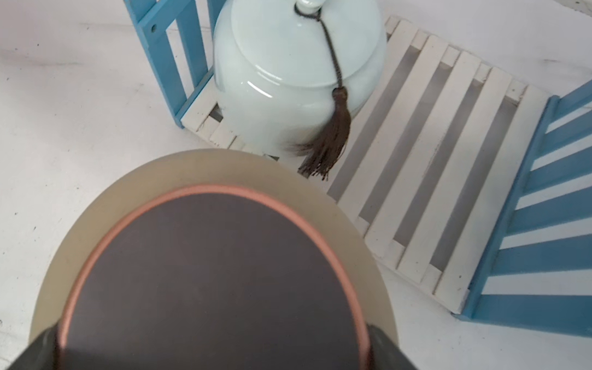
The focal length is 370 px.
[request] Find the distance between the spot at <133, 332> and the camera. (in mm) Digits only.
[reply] 80
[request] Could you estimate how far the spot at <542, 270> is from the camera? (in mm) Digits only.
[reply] 293
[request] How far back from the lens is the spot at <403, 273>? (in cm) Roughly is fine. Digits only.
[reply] 34
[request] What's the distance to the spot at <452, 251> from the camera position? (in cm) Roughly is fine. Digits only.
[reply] 36
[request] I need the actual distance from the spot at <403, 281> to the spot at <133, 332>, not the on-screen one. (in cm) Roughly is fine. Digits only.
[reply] 30
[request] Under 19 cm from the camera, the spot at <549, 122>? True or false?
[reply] false
